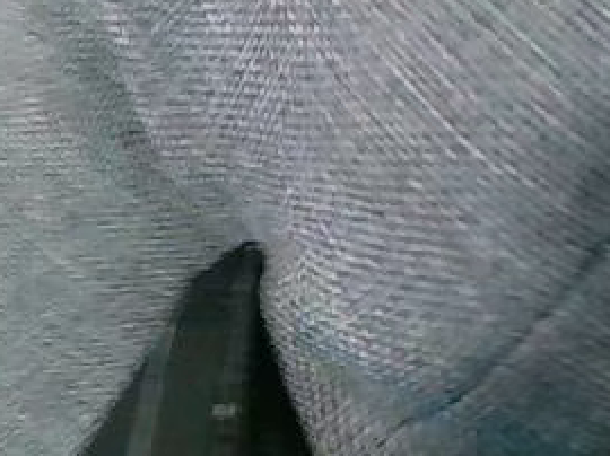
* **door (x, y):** Not found.
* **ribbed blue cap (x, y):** No ribbed blue cap visible.
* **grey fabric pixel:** x=468, y=190
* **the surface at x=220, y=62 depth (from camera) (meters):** 0.087
